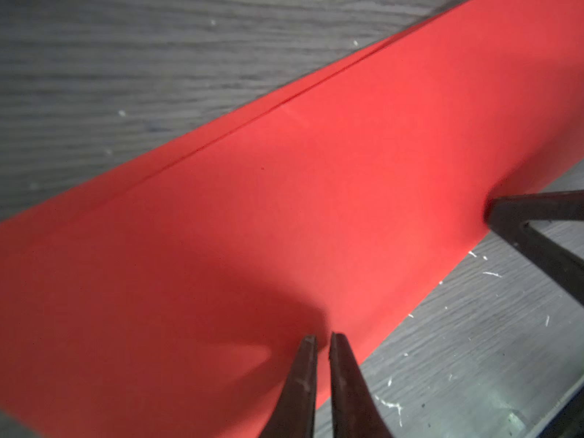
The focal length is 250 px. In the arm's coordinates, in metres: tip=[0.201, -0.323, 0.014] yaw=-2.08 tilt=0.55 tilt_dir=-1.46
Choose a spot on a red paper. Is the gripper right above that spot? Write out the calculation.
Red paper: pixel (146, 295)
Spot straight below the gripper: (317, 348)
Gap right in the picture ~ -0.053 m
Gap up in the picture ~ 0.033 m
Picture right, in the arm's axes = (cos(yaw), sin(yaw)) = (cos(-2.08), sin(-2.08)) = (-0.487, -0.873)
Picture up, in the arm's axes = (-sin(yaw), cos(yaw)) = (0.873, -0.487)
Move = gap right * picture right + gap up * picture up = -0.053 * (-0.487, -0.873) + 0.033 * (0.873, -0.487) = (0.055, 0.030) m
Goal = tip + move = (0.201, -0.323) + (0.055, 0.030) = (0.256, -0.293) m
Distance to move = sqrt(0.055**2 + 0.030**2) = 0.063 m
Lined up (within 0.02 m)? 0.063 >= 0.02, so no
